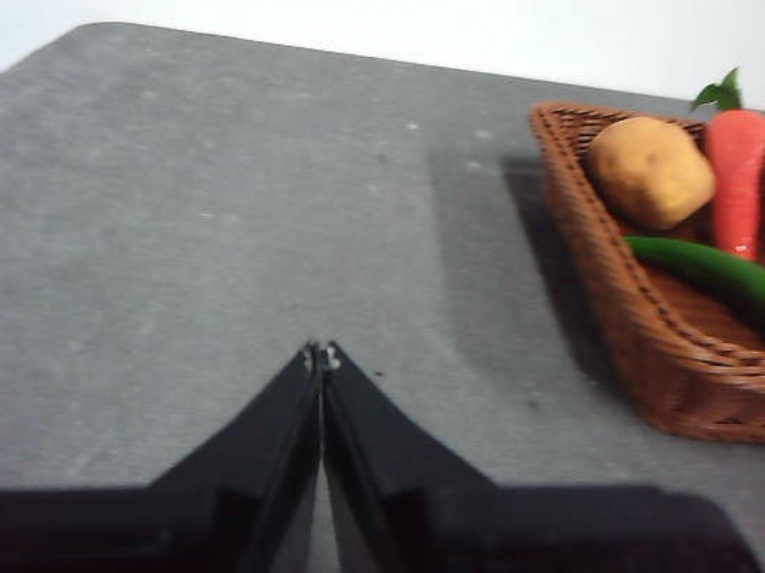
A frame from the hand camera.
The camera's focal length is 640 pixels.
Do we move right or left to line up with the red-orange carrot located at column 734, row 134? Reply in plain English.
Relative to the gripper, the red-orange carrot located at column 734, row 134 is on the right.
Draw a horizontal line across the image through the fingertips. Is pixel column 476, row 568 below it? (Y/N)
Y.
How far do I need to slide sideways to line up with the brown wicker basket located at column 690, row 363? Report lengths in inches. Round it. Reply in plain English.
The left-right offset of the brown wicker basket located at column 690, row 363 with respect to the end effector is 6 inches to the right.
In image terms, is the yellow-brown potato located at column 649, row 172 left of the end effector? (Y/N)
N
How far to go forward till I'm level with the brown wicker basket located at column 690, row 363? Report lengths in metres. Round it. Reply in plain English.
Looking down the gripper's axis, the fingertips are behind the brown wicker basket located at column 690, row 363 by 0.10 metres.
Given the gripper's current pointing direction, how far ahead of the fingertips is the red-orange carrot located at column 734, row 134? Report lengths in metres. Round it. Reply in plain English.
Looking down the gripper's axis, the fingertips are behind the red-orange carrot located at column 734, row 134 by 0.33 metres.
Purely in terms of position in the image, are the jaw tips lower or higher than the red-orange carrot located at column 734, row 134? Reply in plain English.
The jaw tips are lower in the image.
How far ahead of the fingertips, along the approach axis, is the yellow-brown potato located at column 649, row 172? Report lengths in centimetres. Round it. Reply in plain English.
Along the tool axis, the yellow-brown potato located at column 649, row 172 sits beyond the tool tip by 28 centimetres.
